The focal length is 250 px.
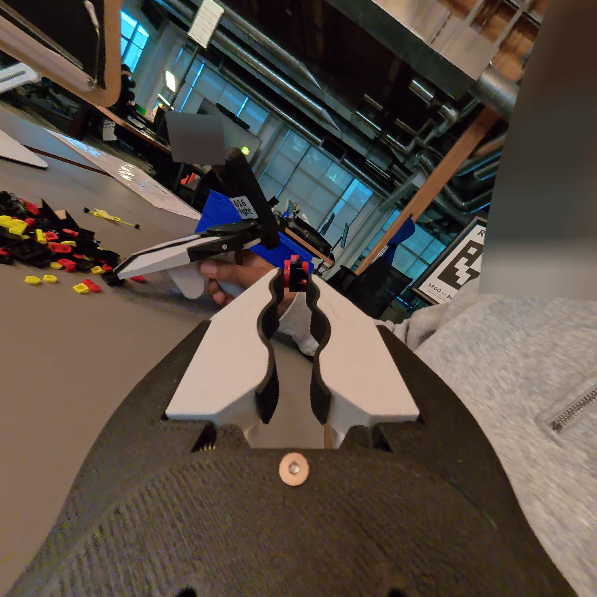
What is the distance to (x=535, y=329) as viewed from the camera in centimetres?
24.3

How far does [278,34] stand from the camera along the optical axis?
13.839ft

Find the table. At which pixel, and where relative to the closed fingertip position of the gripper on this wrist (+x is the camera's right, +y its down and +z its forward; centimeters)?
(64, 339), offset (-16.0, 4.2, 1.9)

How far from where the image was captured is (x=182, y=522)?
0.043 metres

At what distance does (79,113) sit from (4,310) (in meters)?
2.640

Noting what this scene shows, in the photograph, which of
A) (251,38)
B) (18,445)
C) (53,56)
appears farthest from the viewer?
(251,38)

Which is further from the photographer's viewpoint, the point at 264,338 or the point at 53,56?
the point at 53,56

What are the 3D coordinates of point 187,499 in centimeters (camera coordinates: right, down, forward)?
(-2.0, 3.7, 4.6)

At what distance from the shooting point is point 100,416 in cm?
14.7

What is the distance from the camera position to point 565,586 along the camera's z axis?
0.040 m

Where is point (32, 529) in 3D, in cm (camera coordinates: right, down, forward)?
(-10.5, 9.1, 9.9)

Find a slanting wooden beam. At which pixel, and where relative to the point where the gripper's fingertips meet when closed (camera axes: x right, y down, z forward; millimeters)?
[429, 190], offset (1432, -1160, 2578)

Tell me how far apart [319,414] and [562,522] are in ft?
0.690

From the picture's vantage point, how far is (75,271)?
23.4cm

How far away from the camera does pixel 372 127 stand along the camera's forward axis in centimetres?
415.2

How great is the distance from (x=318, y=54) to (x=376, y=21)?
2331mm

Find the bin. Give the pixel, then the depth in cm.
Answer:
(223, 213), 55.2 cm

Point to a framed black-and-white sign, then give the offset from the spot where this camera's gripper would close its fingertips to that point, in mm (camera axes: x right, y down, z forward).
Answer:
[458, 261], offset (509, -102, 643)

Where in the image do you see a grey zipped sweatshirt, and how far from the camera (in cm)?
(516,387), 22.8 cm

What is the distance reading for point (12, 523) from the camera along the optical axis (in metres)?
0.097

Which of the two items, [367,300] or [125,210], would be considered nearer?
[125,210]

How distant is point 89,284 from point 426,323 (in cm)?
40.8
